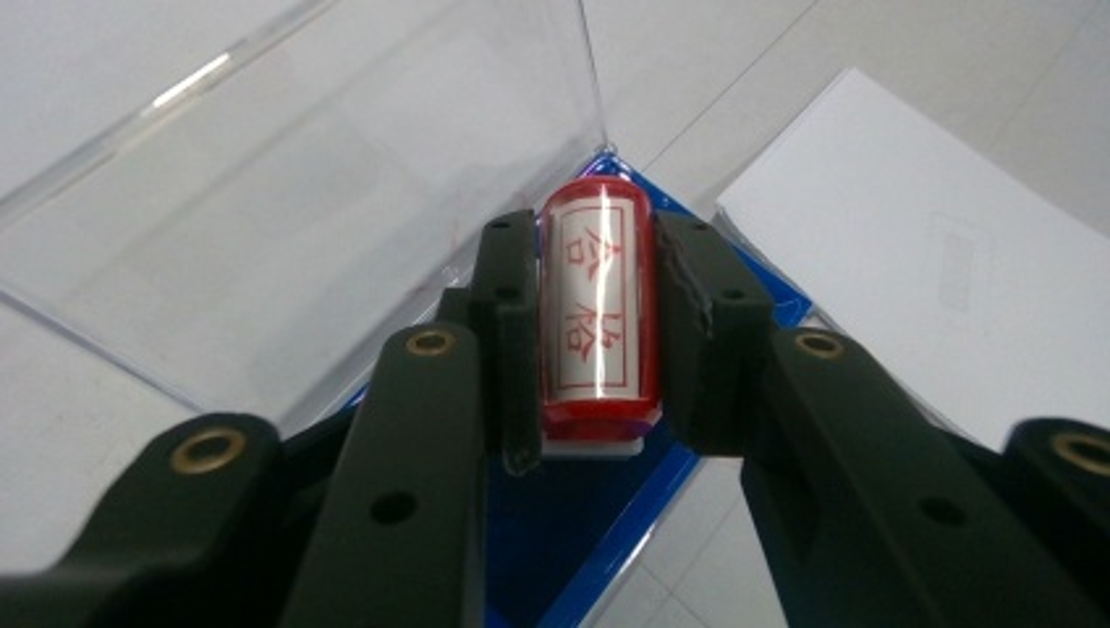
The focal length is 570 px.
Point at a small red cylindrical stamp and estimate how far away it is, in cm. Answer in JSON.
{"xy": [598, 351], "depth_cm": 10.0}
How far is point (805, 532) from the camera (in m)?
0.067
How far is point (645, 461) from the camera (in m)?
0.154
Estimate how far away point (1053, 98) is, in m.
0.230
